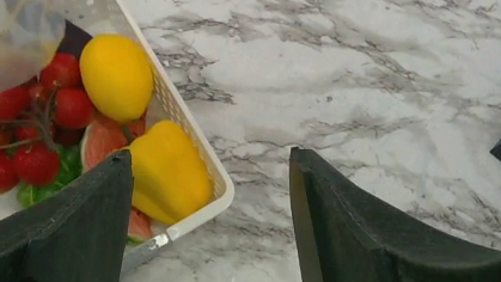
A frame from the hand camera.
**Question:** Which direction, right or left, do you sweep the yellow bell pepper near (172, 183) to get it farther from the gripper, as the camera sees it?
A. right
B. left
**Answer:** B

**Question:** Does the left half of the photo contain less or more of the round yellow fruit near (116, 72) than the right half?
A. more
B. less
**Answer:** A

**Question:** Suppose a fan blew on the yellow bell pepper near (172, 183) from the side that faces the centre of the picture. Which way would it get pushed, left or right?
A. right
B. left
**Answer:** B

